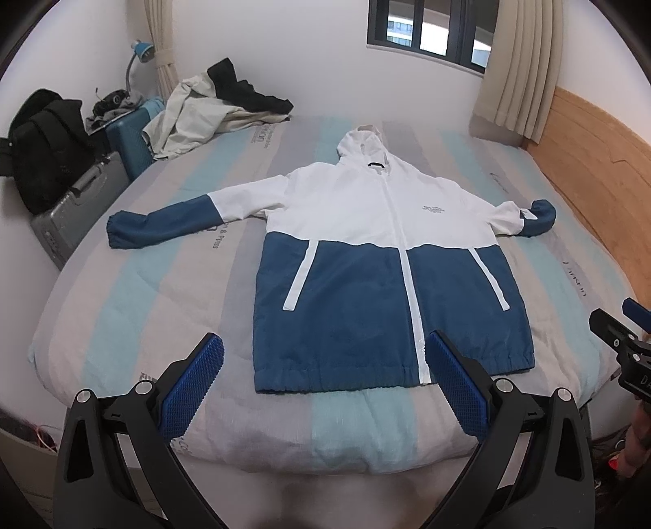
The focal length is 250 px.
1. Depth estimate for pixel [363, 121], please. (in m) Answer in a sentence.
It's roughly 1.052 m from the lens.
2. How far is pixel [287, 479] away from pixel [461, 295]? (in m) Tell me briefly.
Approximately 0.425 m.
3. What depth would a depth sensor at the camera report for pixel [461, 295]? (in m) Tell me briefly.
About 0.411 m.
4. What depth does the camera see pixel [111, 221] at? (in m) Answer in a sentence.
Its depth is about 0.451 m.
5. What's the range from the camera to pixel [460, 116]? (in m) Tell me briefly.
1.025 m.
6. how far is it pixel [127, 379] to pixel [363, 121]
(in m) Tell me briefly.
Straight line: 1.274 m.
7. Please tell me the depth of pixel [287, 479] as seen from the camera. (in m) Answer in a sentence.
The depth is 0.265 m.
